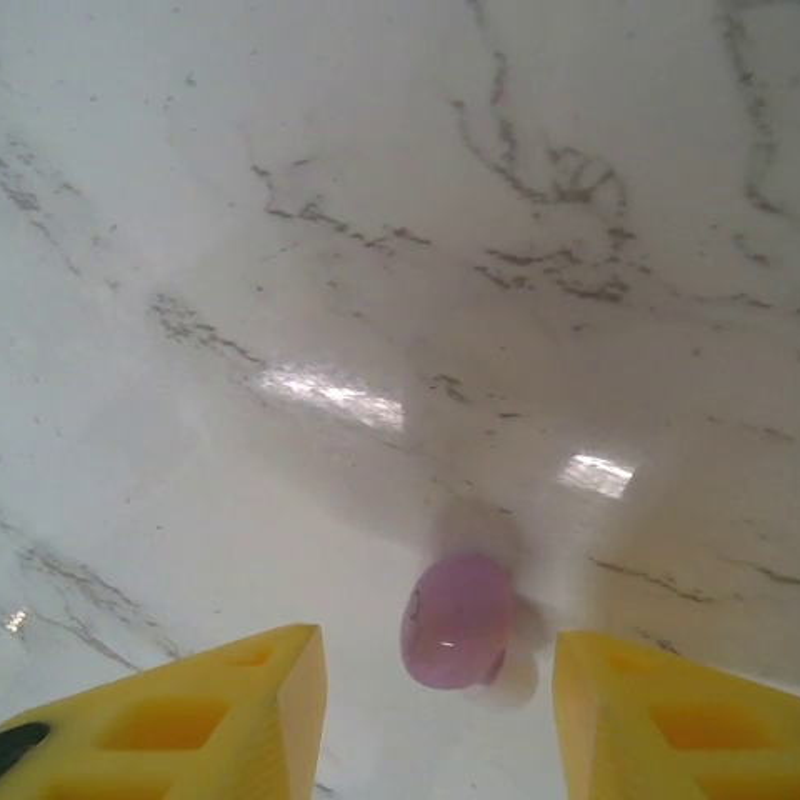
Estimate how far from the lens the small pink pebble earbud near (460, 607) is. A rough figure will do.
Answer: 9 cm.
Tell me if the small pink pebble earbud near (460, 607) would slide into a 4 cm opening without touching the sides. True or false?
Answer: True.
